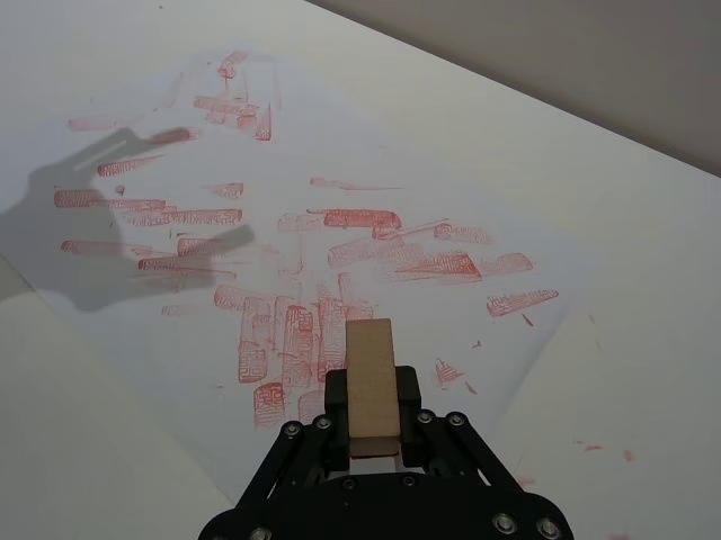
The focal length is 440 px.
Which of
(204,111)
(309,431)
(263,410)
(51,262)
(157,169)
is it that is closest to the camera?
(309,431)

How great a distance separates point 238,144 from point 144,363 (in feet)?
0.446

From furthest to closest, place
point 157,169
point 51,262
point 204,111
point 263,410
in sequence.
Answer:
point 204,111 > point 157,169 > point 51,262 > point 263,410

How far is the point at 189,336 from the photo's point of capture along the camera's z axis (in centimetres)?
20.3

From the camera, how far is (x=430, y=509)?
0.333ft

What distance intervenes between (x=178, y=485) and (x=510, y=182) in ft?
0.777

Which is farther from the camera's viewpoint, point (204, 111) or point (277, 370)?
point (204, 111)

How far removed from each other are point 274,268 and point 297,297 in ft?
0.067

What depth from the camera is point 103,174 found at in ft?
0.792

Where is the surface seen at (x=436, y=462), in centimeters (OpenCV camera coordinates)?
(2.3, 5.9, 13.6)

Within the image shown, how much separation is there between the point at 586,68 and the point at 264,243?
0.885ft

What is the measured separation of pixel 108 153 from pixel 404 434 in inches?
8.82

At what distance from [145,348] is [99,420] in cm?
3.4

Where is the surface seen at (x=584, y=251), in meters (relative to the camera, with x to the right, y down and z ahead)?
(0.127, -0.011, 0.252)

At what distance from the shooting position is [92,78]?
277 mm

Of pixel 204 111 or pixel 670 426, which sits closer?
pixel 670 426

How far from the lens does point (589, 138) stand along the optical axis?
30.4cm

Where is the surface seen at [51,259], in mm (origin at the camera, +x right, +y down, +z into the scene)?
(-153, -5, 216)

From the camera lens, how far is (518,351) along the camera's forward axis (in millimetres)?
217

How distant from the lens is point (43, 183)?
0.236 meters

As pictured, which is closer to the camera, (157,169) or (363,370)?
(363,370)

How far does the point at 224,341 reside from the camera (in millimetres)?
204

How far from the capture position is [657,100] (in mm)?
314
